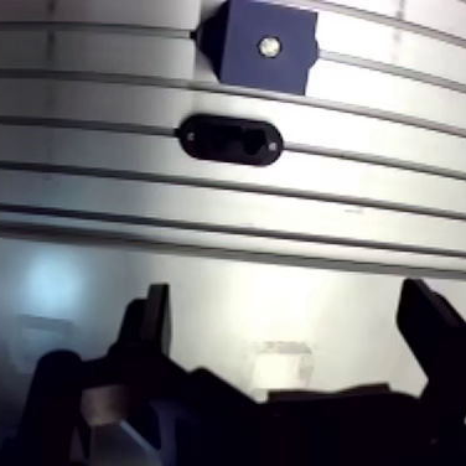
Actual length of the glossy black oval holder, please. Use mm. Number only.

110

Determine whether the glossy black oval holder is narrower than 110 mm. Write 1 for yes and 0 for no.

1

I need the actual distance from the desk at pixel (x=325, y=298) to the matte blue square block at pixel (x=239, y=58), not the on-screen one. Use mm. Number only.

304

